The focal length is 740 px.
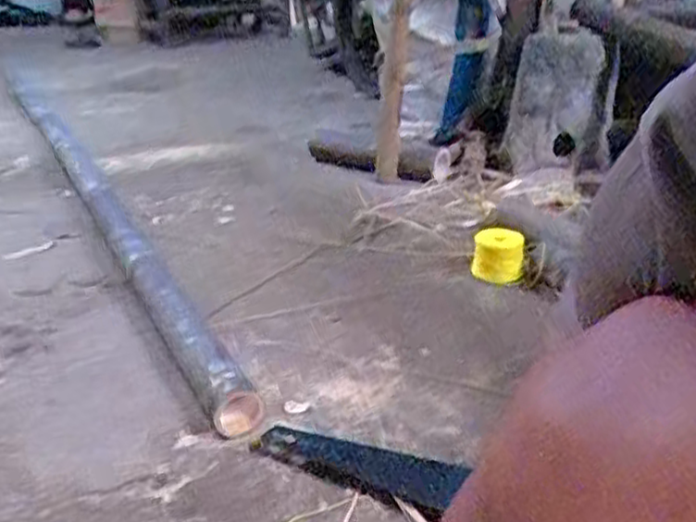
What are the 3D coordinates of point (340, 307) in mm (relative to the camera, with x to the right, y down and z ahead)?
(-13, 76, 1205)

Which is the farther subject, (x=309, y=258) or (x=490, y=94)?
(x=490, y=94)

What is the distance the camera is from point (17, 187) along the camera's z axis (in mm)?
1715

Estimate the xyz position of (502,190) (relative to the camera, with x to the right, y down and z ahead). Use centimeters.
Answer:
(33.9, -15.6, 162.4)

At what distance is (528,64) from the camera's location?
1771 millimetres

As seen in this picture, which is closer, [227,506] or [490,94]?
[227,506]

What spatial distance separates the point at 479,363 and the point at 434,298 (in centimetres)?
23.0

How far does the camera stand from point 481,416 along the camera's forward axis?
3.056ft

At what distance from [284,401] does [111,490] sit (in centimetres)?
24.7

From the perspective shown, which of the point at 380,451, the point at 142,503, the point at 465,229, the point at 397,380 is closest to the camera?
the point at 142,503

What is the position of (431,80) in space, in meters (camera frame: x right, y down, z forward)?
(0.212, -0.456, 1.869)

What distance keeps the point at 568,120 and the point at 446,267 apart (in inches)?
23.42

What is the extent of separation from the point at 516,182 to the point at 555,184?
86 millimetres

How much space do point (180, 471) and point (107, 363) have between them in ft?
0.812

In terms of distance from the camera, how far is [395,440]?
2.939 ft

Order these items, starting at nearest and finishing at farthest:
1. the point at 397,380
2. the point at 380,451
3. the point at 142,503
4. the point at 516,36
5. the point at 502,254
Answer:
the point at 142,503 → the point at 380,451 → the point at 397,380 → the point at 502,254 → the point at 516,36

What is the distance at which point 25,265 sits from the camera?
140.3 centimetres

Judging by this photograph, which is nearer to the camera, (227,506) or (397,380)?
(227,506)

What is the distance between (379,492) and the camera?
0.802 metres

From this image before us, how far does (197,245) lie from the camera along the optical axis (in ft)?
4.689

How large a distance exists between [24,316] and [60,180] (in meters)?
0.657

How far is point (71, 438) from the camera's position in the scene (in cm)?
87.9

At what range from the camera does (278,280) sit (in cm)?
125.7
